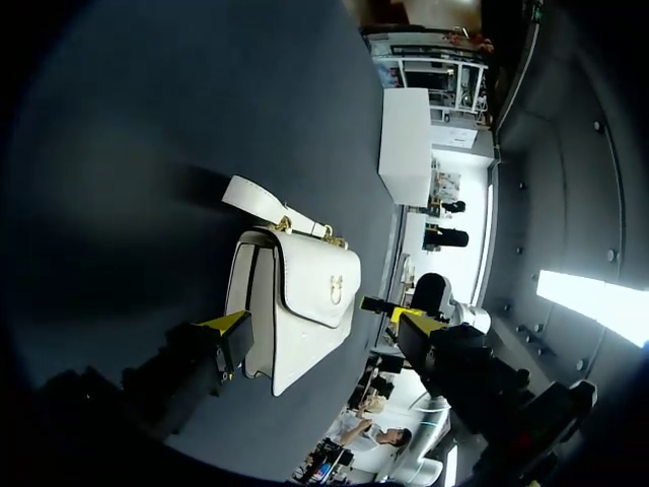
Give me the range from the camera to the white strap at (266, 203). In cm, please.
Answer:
About 14.4 cm from the camera.
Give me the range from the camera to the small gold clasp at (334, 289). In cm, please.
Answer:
About 23.3 cm from the camera.
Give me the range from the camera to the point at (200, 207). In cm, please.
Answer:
About 13.4 cm from the camera.
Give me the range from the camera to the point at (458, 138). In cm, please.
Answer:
About 394.5 cm from the camera.
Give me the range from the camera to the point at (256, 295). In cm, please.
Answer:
About 16.3 cm from the camera.
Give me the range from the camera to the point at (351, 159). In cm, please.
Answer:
About 37.8 cm from the camera.
